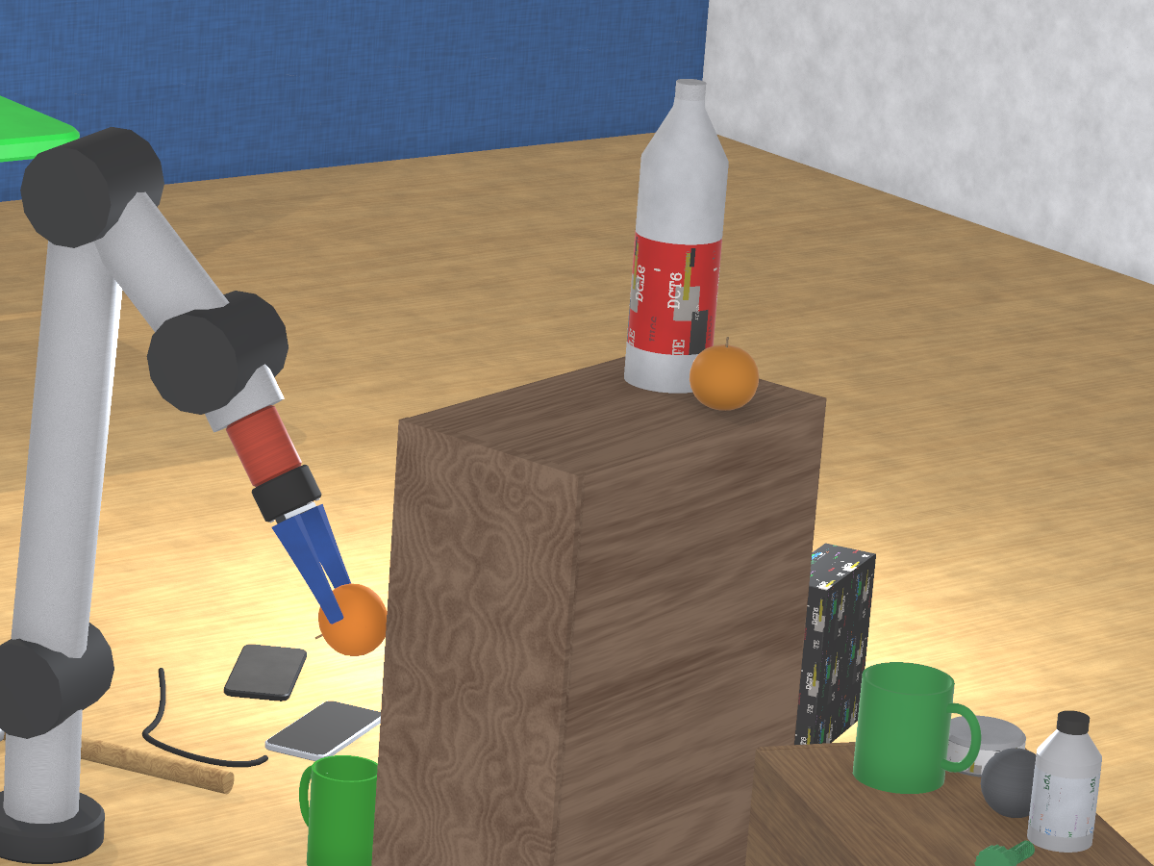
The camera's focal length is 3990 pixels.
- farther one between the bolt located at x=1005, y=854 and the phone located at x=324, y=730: the phone
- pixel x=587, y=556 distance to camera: 3.78 metres
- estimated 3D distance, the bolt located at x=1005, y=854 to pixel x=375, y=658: 1.29 metres
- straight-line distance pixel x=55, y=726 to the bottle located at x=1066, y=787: 1.06 metres
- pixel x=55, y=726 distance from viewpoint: 4.09 metres
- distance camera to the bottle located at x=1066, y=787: 3.73 metres
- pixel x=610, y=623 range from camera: 3.84 metres
